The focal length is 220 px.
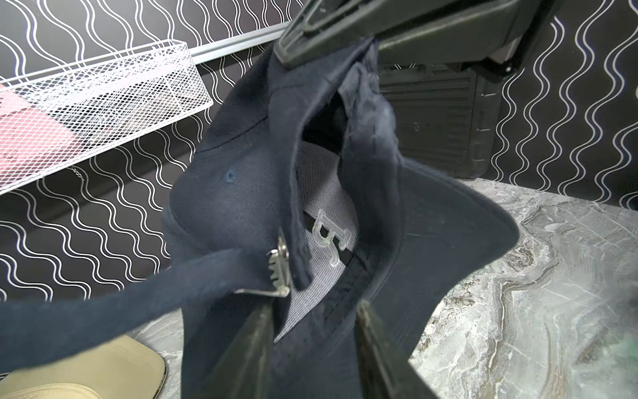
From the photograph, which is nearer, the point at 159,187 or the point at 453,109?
the point at 453,109

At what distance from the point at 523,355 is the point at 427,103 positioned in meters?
0.427

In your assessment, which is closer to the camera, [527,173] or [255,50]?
[527,173]

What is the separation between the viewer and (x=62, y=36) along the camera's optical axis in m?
0.390

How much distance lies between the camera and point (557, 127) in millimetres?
429

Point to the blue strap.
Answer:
(138,304)

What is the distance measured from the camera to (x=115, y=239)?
0.500m

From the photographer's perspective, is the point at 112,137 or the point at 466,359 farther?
the point at 112,137

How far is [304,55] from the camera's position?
0.081 meters

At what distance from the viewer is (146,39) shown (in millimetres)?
460

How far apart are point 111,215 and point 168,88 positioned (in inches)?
11.96

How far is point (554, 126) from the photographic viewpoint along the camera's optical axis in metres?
0.433

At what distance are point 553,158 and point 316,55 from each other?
622 millimetres

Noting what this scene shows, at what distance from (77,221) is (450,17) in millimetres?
663

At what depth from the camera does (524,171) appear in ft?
1.661

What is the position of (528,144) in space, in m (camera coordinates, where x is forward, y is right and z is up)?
(0.475, 0.457, 0.088)

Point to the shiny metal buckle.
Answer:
(279,266)

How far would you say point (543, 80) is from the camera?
408 mm

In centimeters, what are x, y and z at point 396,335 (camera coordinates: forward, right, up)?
(12.0, 4.4, -7.4)
